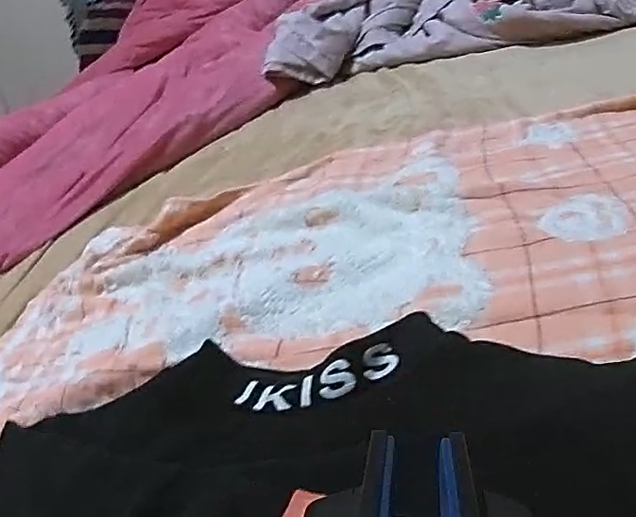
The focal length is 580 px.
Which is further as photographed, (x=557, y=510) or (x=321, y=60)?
(x=321, y=60)

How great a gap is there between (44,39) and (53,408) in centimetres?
251.8

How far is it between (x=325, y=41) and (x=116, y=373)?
2.346 ft

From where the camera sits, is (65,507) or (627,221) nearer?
(65,507)

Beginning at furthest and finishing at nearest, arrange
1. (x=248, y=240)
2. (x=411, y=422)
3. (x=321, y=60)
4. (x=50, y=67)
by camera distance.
(x=50, y=67)
(x=321, y=60)
(x=248, y=240)
(x=411, y=422)

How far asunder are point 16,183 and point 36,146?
0.266ft

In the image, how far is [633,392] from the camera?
8.26 inches

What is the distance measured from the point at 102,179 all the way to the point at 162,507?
2.304ft

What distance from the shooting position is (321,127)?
29.39 inches

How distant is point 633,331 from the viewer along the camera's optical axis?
0.860 ft

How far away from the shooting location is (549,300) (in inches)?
12.10

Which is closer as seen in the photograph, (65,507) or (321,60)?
(65,507)

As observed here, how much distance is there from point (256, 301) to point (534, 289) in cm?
18.7

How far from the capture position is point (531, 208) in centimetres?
39.7

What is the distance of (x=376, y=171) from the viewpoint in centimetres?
54.0

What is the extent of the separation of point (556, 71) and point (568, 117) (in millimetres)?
171

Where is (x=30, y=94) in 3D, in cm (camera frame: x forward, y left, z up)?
(253.2, 143.0, 81.0)

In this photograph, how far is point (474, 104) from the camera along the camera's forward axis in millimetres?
633

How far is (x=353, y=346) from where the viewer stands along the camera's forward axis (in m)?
0.295

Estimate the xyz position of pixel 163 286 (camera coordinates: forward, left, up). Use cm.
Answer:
(49.4, 13.5, -2.3)

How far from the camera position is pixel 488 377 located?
25.8 cm

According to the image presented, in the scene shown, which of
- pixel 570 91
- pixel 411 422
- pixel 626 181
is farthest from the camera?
pixel 570 91

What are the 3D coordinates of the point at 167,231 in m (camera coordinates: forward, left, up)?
(0.596, 0.158, 0.030)
